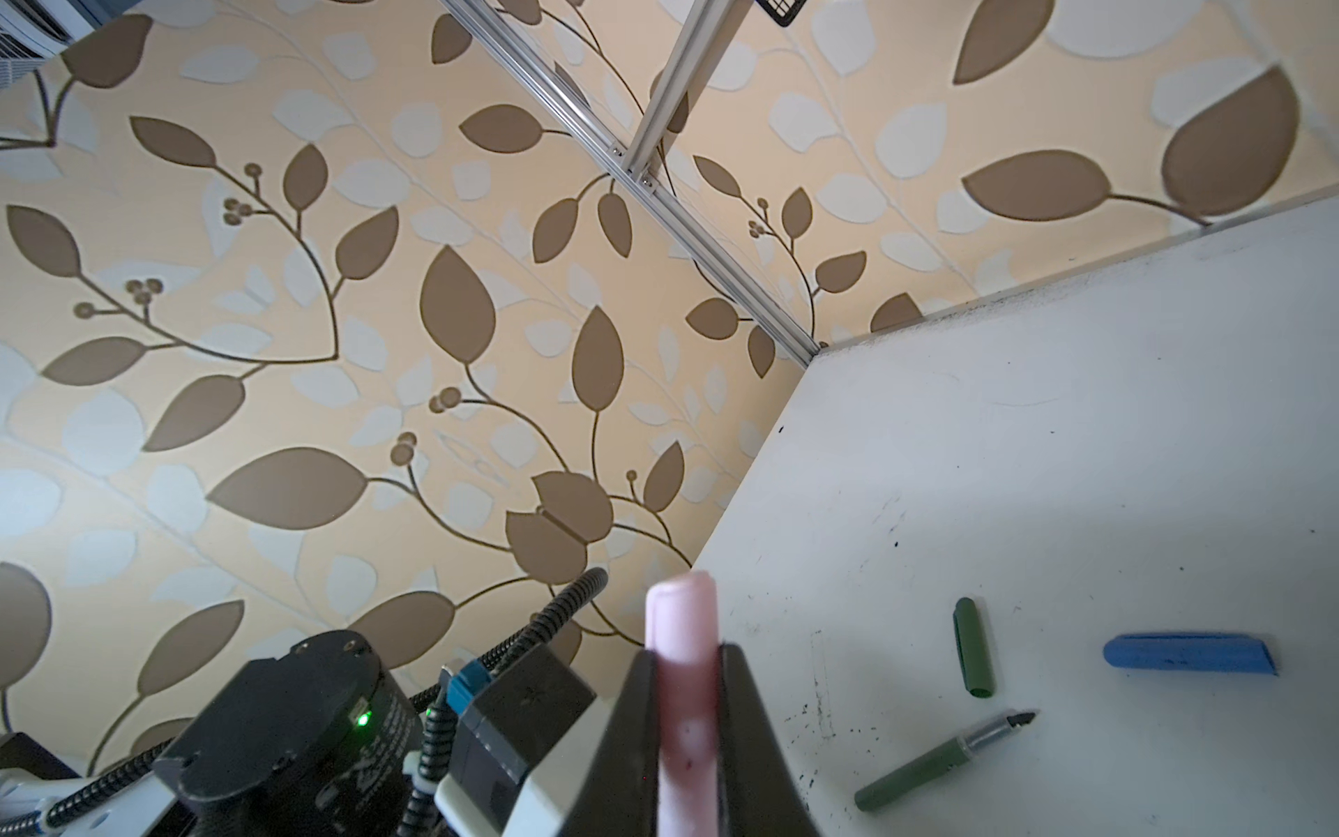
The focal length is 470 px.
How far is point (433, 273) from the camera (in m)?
0.66
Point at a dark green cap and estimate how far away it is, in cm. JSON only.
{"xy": [973, 655], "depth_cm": 29.8}
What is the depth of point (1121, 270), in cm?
40.2
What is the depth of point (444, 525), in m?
0.64
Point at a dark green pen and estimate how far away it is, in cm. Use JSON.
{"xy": [964, 745], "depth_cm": 27.1}
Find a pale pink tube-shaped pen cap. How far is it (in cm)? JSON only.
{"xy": [681, 600], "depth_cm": 9.3}
